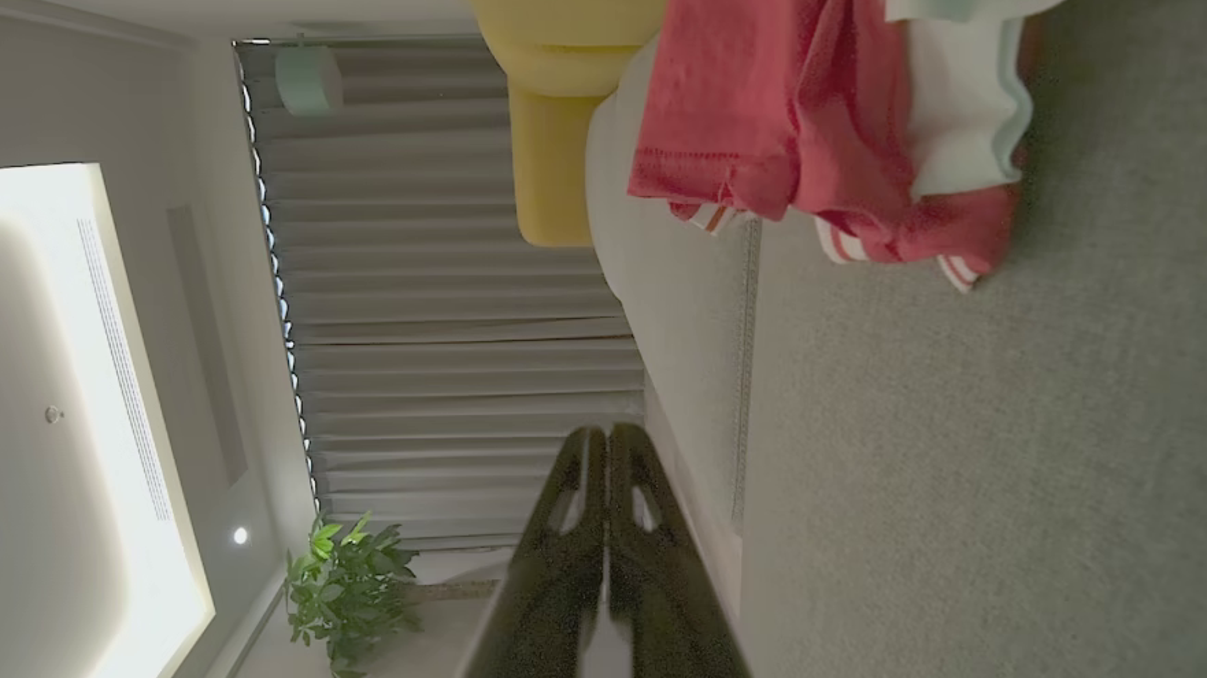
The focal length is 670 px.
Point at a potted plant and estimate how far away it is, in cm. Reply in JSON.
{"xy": [347, 580], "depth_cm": 329.1}
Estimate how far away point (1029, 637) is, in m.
0.16
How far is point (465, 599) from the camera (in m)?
3.57
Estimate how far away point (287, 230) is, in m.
3.58
